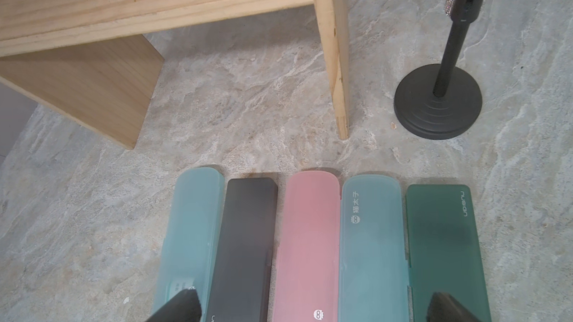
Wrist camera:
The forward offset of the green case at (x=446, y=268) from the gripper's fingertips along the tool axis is twelve centimetres.
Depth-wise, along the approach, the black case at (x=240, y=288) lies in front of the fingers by fourteen centimetres.
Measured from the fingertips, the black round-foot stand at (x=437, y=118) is thirty-one centimetres away.
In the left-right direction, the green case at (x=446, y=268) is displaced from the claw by fourteen centimetres right.
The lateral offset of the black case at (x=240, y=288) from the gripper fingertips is nine centimetres left.
